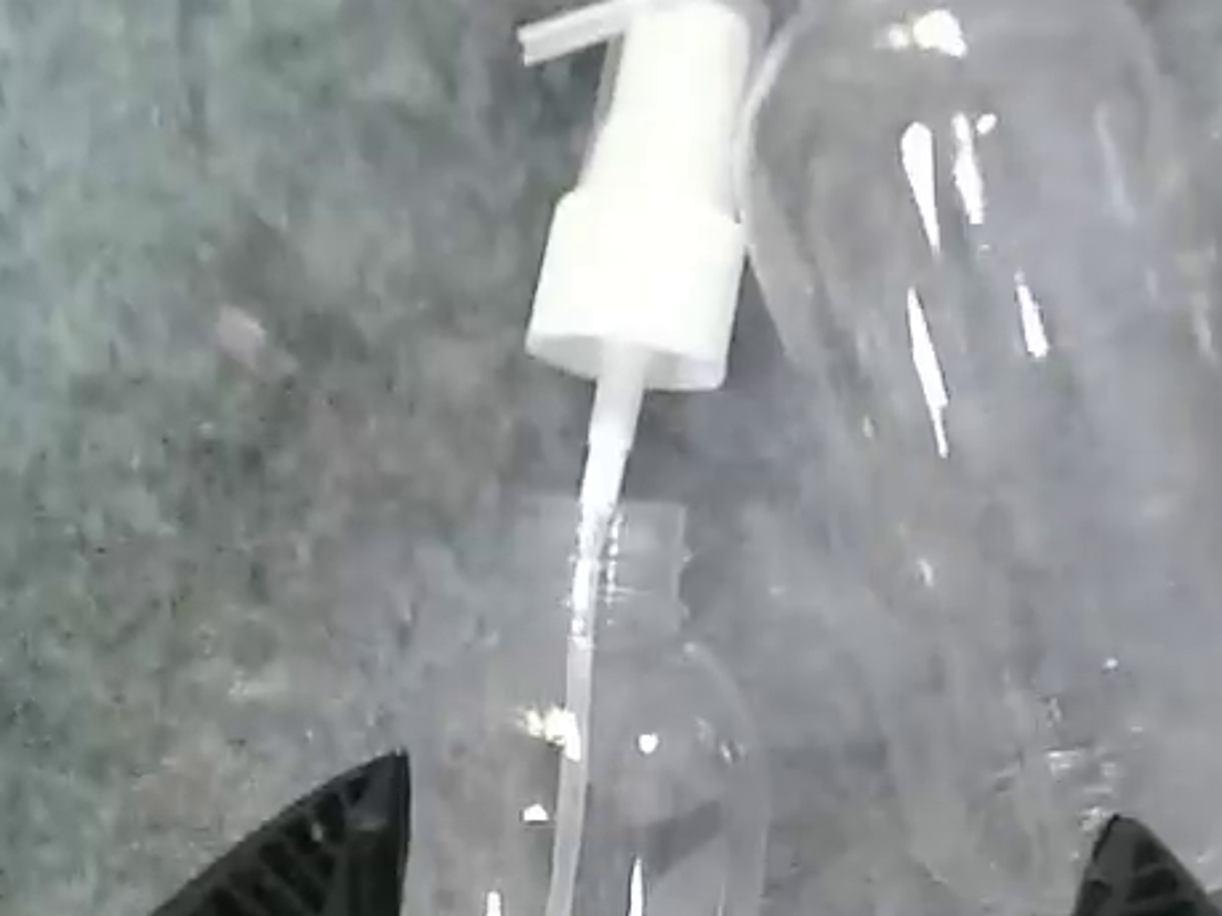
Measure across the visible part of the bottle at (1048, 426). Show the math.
Real size ~ 4.8 cm
Edge pixels: (836, 473), (1218, 389)
Size in the image = sqrt((1218 - 836)**2 + (473 - 389)**2) = 391 px
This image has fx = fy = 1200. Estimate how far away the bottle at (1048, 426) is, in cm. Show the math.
Depth = focal length * real size / size in the image = 1200 * 4.8 / 391 = 14.7 cm
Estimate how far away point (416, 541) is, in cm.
15.2
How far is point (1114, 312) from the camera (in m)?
0.15
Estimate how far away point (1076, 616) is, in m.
0.15
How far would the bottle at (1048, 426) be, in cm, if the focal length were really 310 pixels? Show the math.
Depth = focal length * real size / size in the image = 310 * 4.8 / 391 = 3.8 cm
